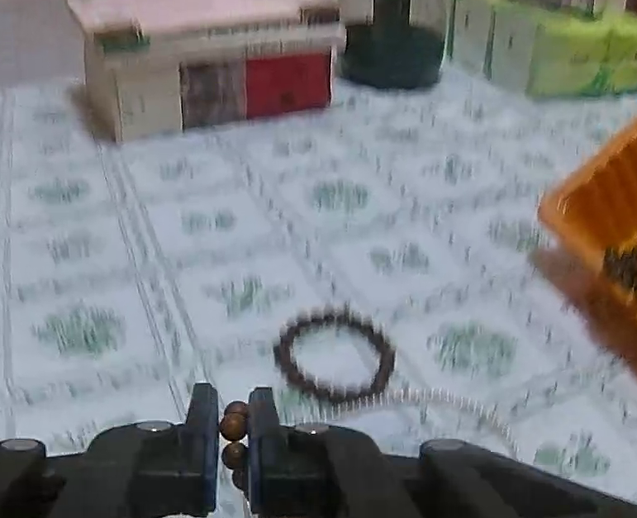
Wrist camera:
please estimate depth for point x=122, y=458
9 cm
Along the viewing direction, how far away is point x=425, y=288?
36 cm
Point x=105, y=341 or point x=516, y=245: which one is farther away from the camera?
point x=516, y=245
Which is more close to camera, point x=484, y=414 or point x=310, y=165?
point x=484, y=414
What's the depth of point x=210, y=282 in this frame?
35 cm
